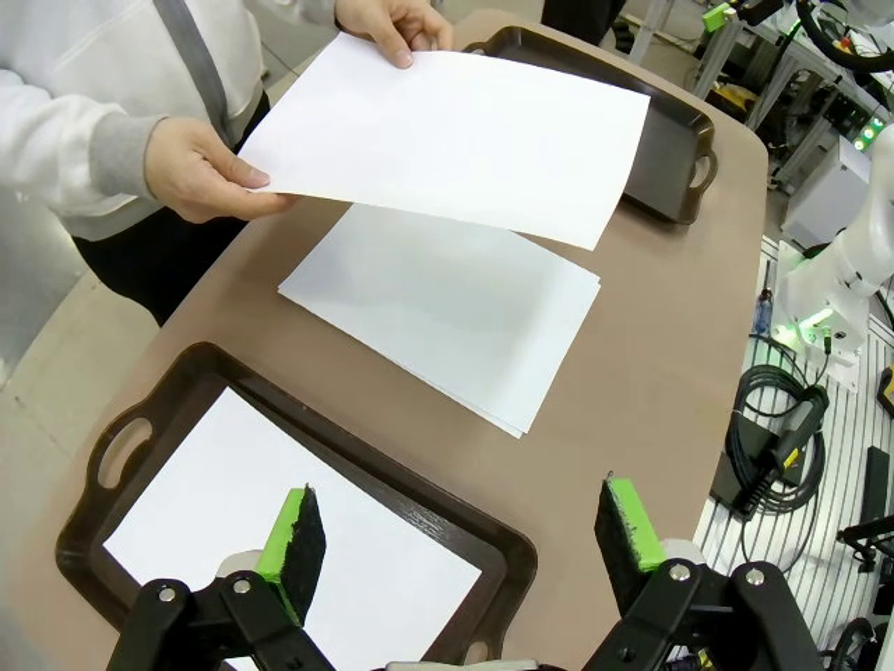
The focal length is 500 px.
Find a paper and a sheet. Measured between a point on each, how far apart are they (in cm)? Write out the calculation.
Paper: at (485, 140), depth ≈ 36.3 cm
Sheet: at (470, 306), depth ≈ 53.5 cm
Difference across the image ≈ 11.7 cm
Depth difference = 53.5 - 36.3 = 17.2 cm
Total distance = √(difference across the image² + depth difference²) = √(11.7² + 17.2²) = 20.8 cm
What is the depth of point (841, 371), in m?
0.721
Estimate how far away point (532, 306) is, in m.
0.543
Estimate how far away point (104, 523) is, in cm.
39.0
